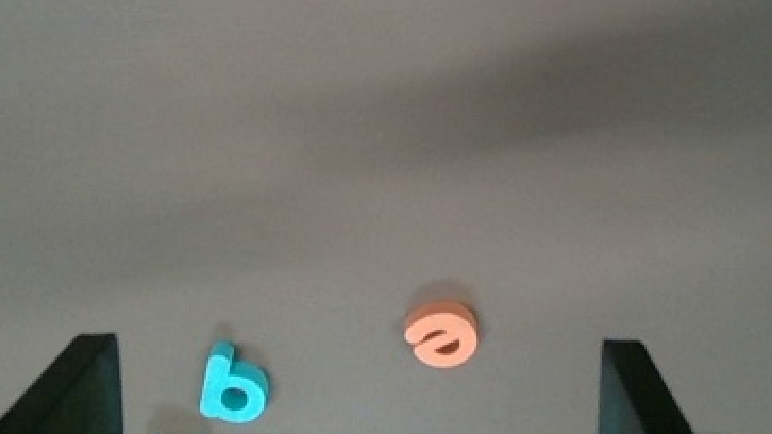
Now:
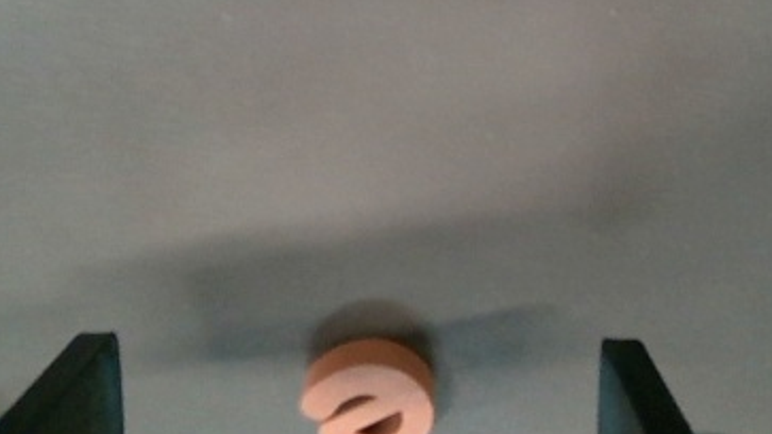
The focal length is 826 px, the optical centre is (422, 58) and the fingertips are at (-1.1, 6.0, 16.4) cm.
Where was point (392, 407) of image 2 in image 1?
[454, 336]
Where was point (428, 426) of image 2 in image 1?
[474, 347]
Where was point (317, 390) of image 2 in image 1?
[413, 327]
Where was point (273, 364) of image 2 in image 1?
[383, 304]
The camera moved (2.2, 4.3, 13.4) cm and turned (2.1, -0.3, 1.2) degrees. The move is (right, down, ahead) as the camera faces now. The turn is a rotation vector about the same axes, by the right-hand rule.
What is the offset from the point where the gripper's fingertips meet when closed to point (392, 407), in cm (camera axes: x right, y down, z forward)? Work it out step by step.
Same point in image 1: (454, 336)
Lens distortion: small
With the camera's turn undone = (454, 336) rotated by (-2.1, 0.3, -1.2) degrees = (465, 369)
Disparity in x = 465 − 392 = 73 px
Pixels from centre = 465 − 422 = 43 px
Depth = (focal length × move right − pixels from centre × move ahead) / disparity = (826 × 2.2 − 43 × 13.4) / 73 = (1817.2 − 576.2) / 73 = 1241 / 73 = 17.0 cm
Right of the camera = (x − centre x) × depth / focal length = (392 − 422) × 17.0 / 826 = -0.6 cm
Down from the camera = (y − centre y) × depth / focal length = (407 − 58) × 17.0 / 826 = 7.2 cm
Offset = (right, down, depth) − fingertips = (-0.6, 7.2, 17.0) − (-1.1, 6.0, 16.4) = (0.5, 1.2, 0.6) cm
Would closing now pinch that exact spot? maybe
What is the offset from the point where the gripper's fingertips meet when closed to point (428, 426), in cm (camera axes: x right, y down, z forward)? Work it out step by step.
Same point in image 1: (474, 347)
Lens distortion: small
With the camera's turn undone = (474, 347) rotated by (-2.1, 0.3, -1.2) degrees = (486, 380)
Disparity in x = 486 − 428 = 58 px
Pixels from centre = 486 − 422 = 64 px
Depth = (focal length × move right − pixels from centre × move ahead) / disparity = (826 × 2.2 − 64 × 13.4) / 58 = (1817.2 − 857.6) / 58 = 959.6 / 58 = 16.5 cm
Right of the camera = (x − centre x) × depth / focal length = (428 − 422) × 16.5 / 826 = 0.1 cm
Down from the camera = (y − centre y) × depth / focal length = (426 − 58) × 16.5 / 826 = 7.4 cm
Offset = (right, down, depth) − fingertips = (0.1, 7.4, 16.5) − (-1.1, 6.0, 16.4) = (1.2, 1.4, 0.1) cm
Would closing now pinch that exact spot? maybe
